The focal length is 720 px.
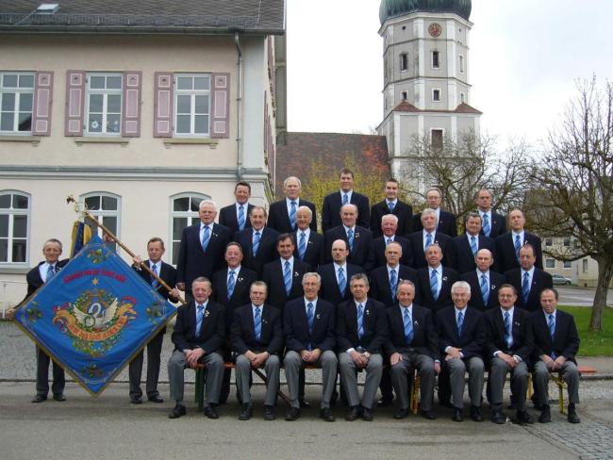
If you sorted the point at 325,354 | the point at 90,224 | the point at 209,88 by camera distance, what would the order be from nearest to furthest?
the point at 325,354
the point at 90,224
the point at 209,88

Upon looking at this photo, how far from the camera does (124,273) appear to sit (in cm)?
868

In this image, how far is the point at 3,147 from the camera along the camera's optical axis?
61.3 ft

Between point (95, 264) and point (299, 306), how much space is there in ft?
8.63

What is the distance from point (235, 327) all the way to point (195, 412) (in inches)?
40.9

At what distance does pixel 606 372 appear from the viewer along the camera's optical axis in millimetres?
11430

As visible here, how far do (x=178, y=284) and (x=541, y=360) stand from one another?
171 inches

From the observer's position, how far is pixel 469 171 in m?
32.4

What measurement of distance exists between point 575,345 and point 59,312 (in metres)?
5.99

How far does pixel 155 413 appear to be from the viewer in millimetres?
7895

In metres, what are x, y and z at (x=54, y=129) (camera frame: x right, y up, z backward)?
(-6.57, 2.62, -18.70)

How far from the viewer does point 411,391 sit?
8070 mm

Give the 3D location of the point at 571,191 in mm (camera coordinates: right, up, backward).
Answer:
(6654, 957, -18000)

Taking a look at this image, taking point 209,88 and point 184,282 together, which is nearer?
point 184,282

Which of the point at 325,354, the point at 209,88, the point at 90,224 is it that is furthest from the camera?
the point at 209,88

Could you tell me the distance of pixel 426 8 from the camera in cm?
6284

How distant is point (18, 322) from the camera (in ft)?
27.9

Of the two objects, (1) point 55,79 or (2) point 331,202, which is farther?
(1) point 55,79

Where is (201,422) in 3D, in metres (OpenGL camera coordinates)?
(-1.09, -1.99, -7.42)

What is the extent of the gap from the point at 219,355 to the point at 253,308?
2.10 ft

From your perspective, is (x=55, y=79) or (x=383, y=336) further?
(x=55, y=79)

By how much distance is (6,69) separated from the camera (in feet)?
61.8

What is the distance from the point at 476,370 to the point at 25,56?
616 inches
